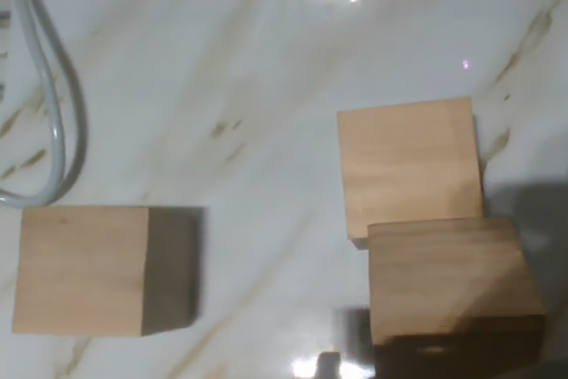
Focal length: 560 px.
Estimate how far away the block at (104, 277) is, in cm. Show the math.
True size ≈ 5.7 cm
Edge pixels: (102, 335), (107, 207)
Size in pixels = √((107 − 102)² + (335 − 207)²) = 128 px
Distance = focal length × true size ÷ size in pixels = 560 × 5.7 ÷ 128 = 24.9 cm
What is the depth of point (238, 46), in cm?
31.9
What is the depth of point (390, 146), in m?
0.247
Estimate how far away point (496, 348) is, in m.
0.199
